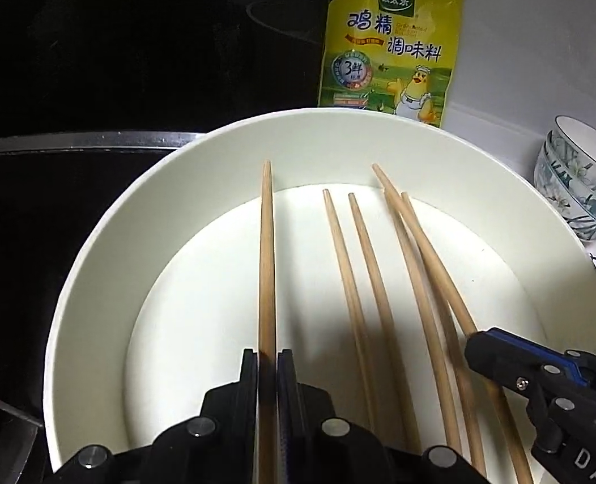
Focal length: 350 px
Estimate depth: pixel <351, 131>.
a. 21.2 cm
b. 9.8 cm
a
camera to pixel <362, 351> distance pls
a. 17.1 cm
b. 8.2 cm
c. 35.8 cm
a
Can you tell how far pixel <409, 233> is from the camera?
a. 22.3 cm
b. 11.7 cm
a
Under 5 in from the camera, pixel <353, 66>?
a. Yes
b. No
b
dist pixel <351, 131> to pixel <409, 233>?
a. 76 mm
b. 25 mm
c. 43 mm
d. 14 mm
a
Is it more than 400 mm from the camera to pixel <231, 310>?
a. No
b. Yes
a
